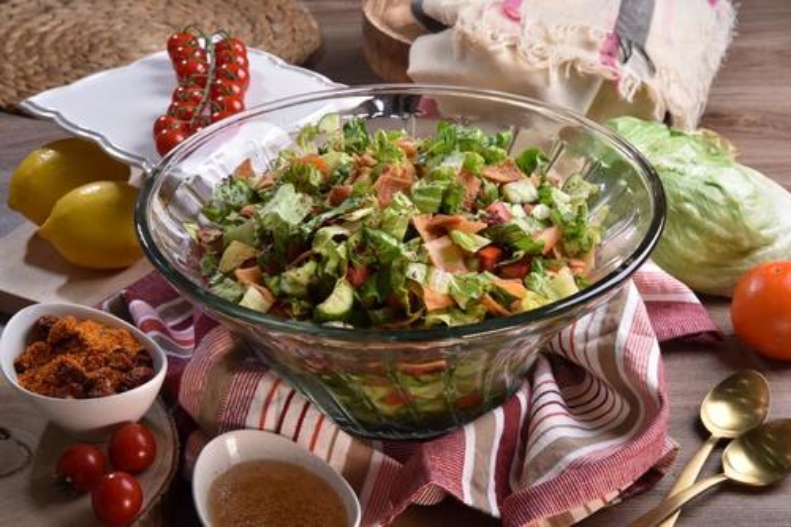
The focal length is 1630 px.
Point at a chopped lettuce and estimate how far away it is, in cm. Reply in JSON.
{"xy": [378, 239], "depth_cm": 79.3}
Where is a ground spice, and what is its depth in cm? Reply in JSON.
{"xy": [81, 360], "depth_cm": 85.8}
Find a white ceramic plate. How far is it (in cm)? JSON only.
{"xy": [149, 97], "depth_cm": 110.4}
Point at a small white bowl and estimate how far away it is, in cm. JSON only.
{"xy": [257, 451], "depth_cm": 82.9}
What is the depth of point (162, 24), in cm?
140.4
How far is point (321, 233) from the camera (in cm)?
80.3
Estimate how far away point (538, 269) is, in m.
0.807
